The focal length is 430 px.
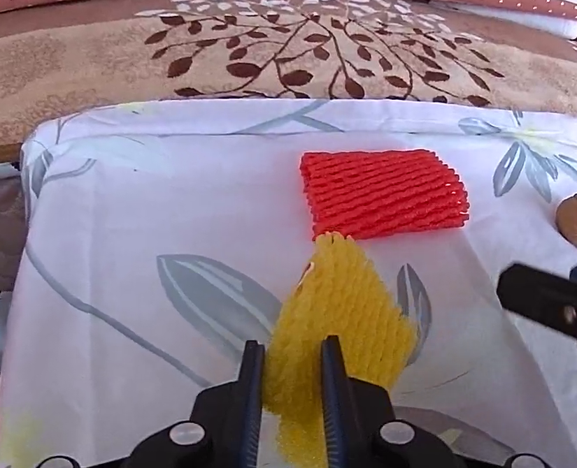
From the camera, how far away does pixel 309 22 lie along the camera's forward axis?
40.1cm

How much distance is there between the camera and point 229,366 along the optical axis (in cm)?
17.1

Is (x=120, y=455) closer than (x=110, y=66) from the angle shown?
Yes

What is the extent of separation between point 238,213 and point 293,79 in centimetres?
15.4

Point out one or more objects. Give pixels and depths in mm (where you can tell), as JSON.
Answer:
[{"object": "white floral cloth", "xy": [149, 340], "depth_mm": 174}, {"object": "yellow foam net", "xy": [346, 319]}, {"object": "red foam net", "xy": [384, 194]}]

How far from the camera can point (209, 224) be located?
0.223 m

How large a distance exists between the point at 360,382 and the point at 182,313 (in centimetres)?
10.7

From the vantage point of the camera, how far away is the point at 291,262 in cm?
21.4

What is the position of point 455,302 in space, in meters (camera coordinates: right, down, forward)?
(0.086, 0.035, 0.208)

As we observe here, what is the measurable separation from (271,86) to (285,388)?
0.257m

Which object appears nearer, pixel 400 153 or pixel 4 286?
pixel 400 153

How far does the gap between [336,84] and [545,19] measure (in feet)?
1.672

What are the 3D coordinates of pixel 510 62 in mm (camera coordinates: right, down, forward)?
(267, -209, 442)

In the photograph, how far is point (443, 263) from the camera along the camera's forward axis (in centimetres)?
22.5

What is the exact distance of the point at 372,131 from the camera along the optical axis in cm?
29.2

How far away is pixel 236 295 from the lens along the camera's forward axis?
196 mm

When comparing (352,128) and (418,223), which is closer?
(418,223)

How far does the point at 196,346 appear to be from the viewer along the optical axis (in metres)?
0.176
